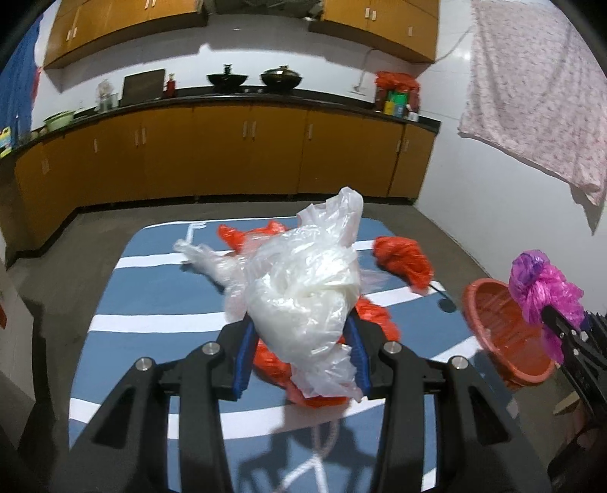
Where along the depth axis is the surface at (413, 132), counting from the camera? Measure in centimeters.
158.3 centimeters
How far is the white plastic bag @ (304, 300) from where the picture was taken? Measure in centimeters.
9.3 centimeters
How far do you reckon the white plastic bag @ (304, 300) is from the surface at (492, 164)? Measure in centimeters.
180.0 centimeters
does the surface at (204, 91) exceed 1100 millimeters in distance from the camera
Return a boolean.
true
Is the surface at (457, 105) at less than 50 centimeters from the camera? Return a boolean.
false
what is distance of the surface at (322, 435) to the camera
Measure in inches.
6.7 inches
